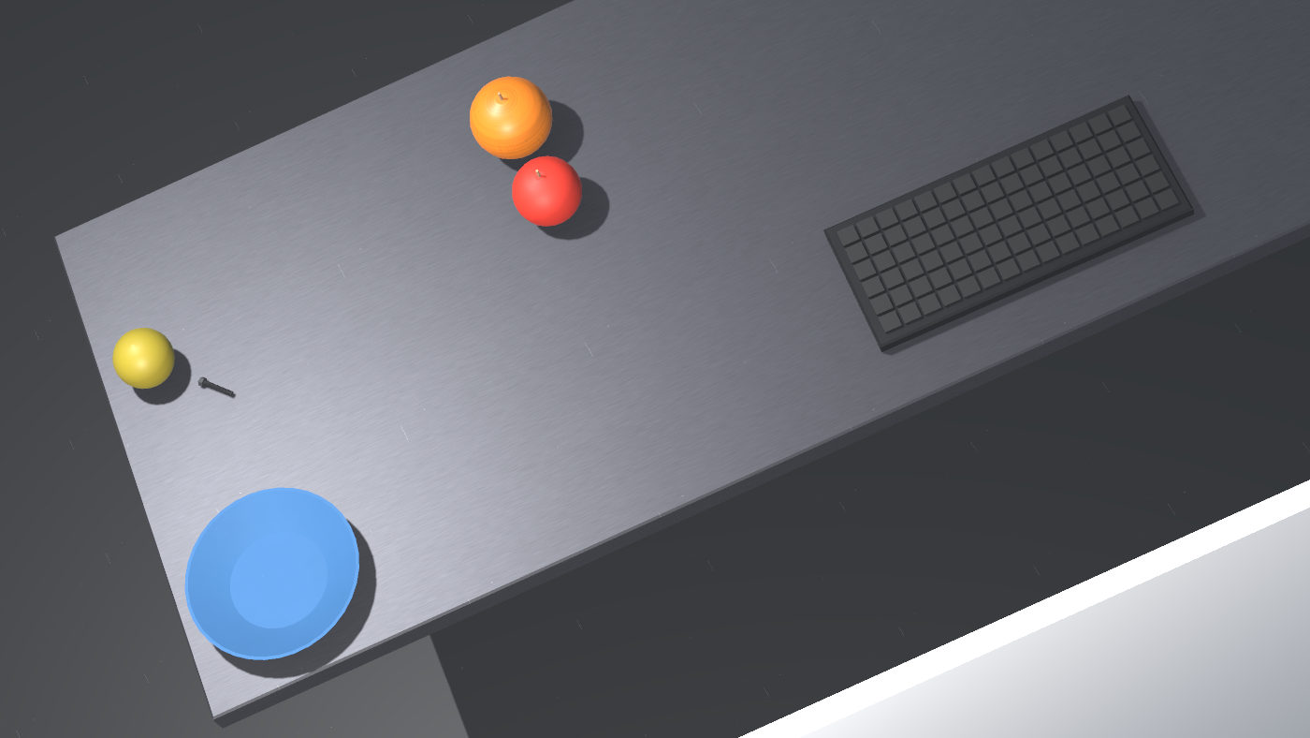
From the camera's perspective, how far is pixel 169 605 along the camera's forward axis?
3318 mm

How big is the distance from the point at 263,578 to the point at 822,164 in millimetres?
631

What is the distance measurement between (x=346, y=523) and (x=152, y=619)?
106.9 centimetres

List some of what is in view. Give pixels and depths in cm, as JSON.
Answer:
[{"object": "keyboard", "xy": [1007, 223], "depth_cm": 232.6}, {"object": "ball", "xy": [143, 358], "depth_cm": 240.2}]

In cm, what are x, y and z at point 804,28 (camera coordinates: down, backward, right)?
(-32.1, -246.9, 14.1)

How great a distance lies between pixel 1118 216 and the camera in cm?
230.8

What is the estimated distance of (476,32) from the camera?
11.745 feet

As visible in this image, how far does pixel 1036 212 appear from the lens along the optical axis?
2.325m

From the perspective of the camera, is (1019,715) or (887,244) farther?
(887,244)

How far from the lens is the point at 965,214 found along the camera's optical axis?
92.15 inches

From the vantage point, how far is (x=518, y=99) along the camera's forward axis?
2416 millimetres

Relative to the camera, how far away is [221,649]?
229.9 cm

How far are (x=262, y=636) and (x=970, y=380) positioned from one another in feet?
2.179

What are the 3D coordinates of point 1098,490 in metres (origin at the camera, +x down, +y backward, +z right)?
(0.145, -3.140, 0.532)

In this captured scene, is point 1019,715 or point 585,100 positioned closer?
point 1019,715

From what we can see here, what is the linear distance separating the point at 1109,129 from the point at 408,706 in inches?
50.12

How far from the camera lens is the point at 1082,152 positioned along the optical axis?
234.1cm

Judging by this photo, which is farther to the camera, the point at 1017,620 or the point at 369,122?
the point at 369,122
